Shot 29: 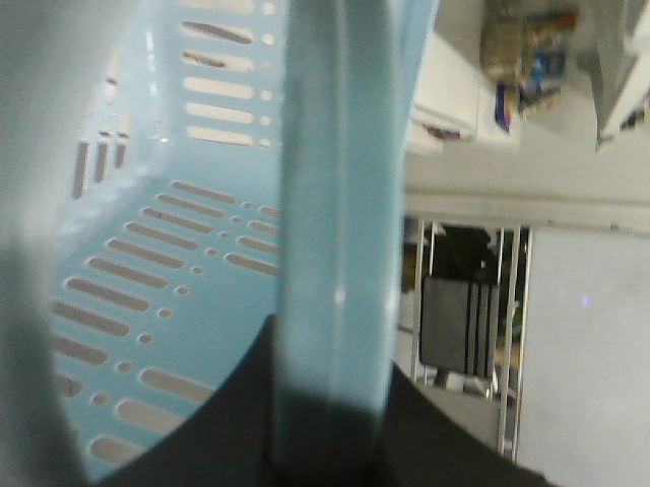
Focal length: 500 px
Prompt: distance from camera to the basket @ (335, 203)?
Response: 7.2 cm or so.

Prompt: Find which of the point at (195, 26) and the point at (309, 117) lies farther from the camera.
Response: The more distant is the point at (195, 26).

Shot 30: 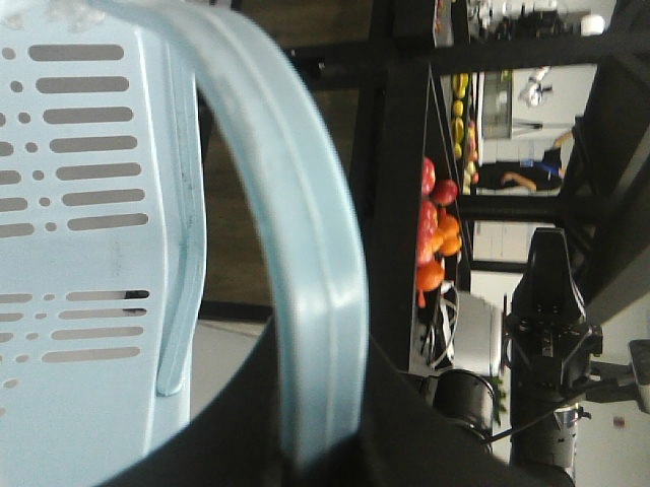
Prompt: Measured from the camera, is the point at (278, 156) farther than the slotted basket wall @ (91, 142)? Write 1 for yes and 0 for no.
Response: 0

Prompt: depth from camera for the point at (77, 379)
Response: It's 27.3 cm away.

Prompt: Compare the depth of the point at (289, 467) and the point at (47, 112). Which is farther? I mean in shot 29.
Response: The point at (47, 112) is further away.

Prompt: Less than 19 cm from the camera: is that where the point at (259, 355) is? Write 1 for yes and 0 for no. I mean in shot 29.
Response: 1

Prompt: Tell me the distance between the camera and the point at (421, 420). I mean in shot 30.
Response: Roughly 7.4 cm.

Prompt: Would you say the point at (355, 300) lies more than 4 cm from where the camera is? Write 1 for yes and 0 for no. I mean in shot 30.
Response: 1

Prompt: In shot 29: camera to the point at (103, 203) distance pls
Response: I'd say 29.5 cm.

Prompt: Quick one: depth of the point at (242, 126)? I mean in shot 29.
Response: 33.8 cm from the camera.

